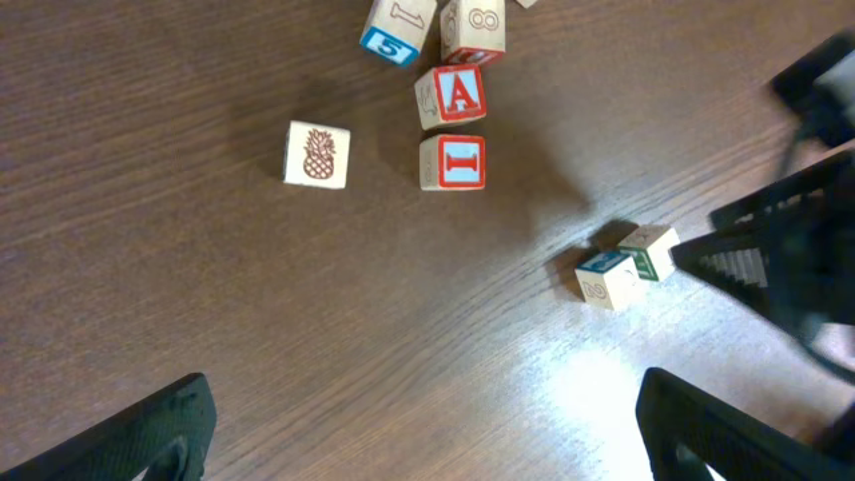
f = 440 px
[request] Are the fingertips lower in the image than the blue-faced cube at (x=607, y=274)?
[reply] yes
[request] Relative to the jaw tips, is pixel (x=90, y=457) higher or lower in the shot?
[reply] lower
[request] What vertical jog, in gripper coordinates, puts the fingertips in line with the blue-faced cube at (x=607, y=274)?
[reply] down: 7.7 centimetres
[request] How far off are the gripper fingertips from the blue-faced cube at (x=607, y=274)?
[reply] 23.4 centimetres
